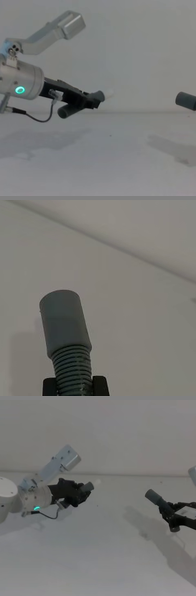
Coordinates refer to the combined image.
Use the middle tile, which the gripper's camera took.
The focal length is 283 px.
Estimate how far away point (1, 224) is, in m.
0.38
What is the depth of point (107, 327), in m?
0.31
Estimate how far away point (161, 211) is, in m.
0.35
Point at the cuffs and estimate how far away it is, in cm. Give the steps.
Pixel: (62, 316)
Edge pixels: (43, 326), (84, 317)
Size in pixels = √((84 − 43)² + (326 − 317)²) = 42 px
Real size ≈ 2.5 cm
Depth = focal length × real size ÷ size in pixels = 283 × 2.5 ÷ 42 = 16.8 cm
